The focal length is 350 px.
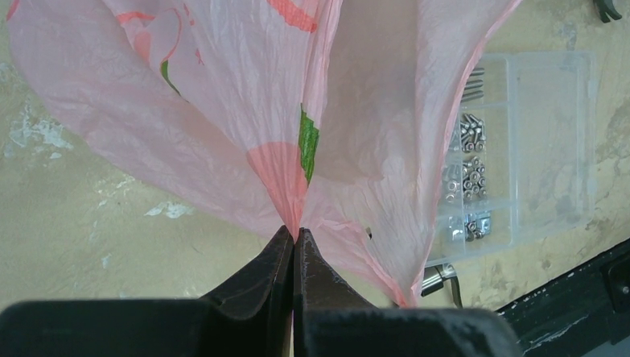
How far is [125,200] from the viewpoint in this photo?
301mm

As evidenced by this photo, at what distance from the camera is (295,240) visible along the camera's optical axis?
128mm

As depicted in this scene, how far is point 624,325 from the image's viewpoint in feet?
1.509

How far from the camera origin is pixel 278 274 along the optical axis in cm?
9.4

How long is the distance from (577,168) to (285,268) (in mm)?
458

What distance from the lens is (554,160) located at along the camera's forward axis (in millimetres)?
409

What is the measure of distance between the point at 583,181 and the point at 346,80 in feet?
1.094

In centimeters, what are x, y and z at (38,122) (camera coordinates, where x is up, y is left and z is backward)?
(4.6, 22.6, -27.8)

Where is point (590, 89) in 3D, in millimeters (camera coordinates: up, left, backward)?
(106, -331, -410)

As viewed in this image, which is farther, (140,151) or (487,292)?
(487,292)

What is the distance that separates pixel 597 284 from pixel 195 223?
50.0cm

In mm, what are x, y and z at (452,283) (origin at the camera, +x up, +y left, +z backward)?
(-116, -152, -381)

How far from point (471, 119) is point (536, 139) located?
9.3 cm

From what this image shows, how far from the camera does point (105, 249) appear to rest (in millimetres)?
301

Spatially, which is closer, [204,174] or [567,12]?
[204,174]

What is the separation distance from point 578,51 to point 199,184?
0.449m

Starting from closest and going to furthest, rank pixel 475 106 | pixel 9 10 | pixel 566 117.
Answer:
pixel 9 10
pixel 475 106
pixel 566 117

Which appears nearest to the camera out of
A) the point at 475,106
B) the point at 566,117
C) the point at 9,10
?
the point at 9,10

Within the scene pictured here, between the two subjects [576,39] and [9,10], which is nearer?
[9,10]

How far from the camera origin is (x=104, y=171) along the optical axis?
0.294 meters

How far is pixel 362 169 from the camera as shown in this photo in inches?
12.12

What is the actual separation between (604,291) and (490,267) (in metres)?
0.181

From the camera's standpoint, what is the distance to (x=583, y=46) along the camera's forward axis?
400mm
